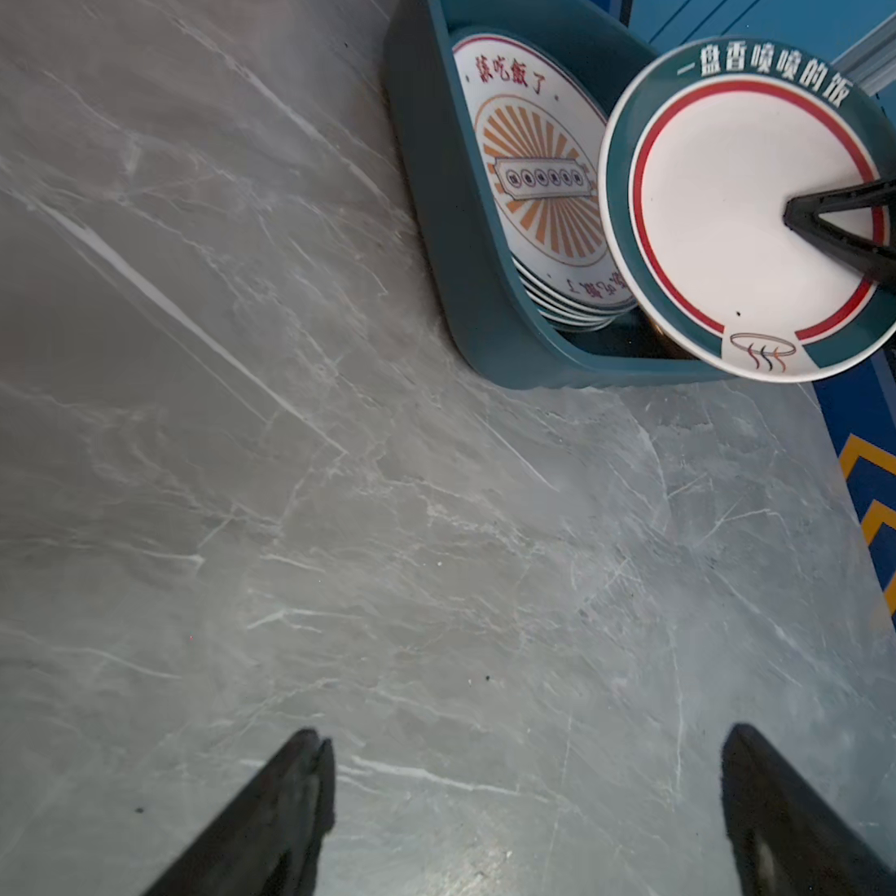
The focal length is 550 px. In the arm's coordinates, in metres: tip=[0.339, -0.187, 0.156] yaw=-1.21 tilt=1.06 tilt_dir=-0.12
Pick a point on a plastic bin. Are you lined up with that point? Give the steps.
Plastic bin: pixel (522, 2)
Going straight down, the gripper lands at: (259, 737)
Offset right in the picture ~ 0.068 m
Offset up in the picture ~ 0.391 m
Picture right, in the arm's axes = (cos(yaw), sin(yaw)) = (cos(-1.21), sin(-1.21)) = (0.353, -0.936)
Picture up, in the arm's axes = (-sin(yaw), cos(yaw)) = (0.936, 0.353)
Move = offset right * picture right + offset up * picture up = 0.068 * (0.353, -0.936) + 0.391 * (0.936, 0.353) = (0.390, 0.074) m
New position = tip + move = (0.339, -0.187) + (0.390, 0.074) = (0.729, -0.113) m
Length of the move = sqrt(0.390**2 + 0.074**2) = 0.397 m
Lined up (within 0.02 m)? 0.397 >= 0.02, so no
